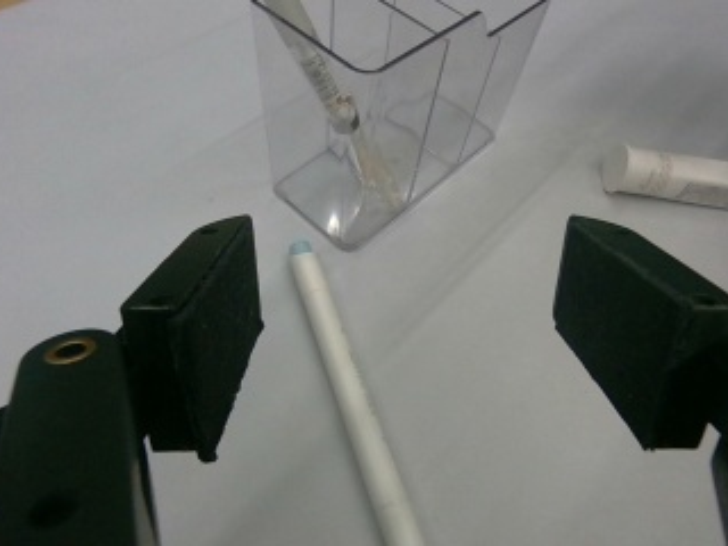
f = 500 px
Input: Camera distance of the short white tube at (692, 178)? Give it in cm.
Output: About 25.7 cm.
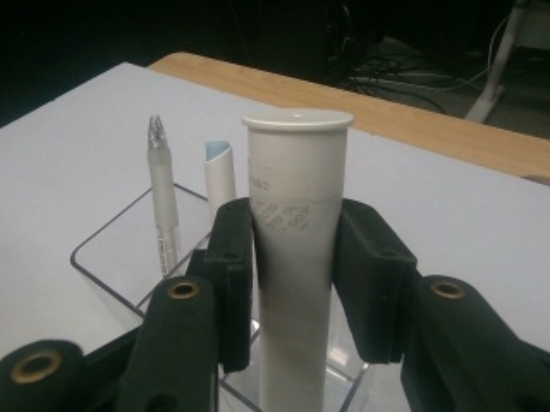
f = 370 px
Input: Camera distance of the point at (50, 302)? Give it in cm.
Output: About 26.2 cm.
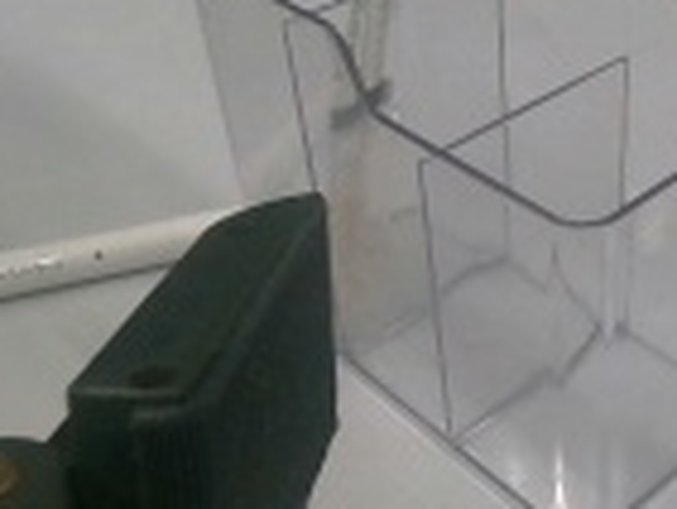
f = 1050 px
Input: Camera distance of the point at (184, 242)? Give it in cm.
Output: About 31.3 cm.
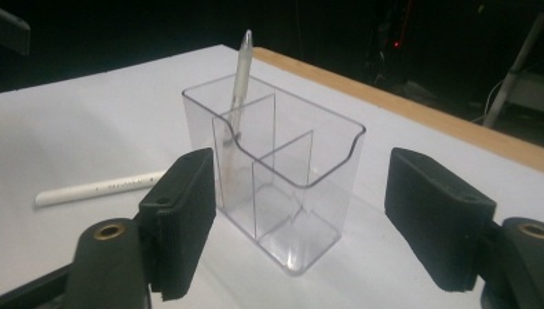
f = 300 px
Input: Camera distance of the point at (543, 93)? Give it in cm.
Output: About 130.6 cm.
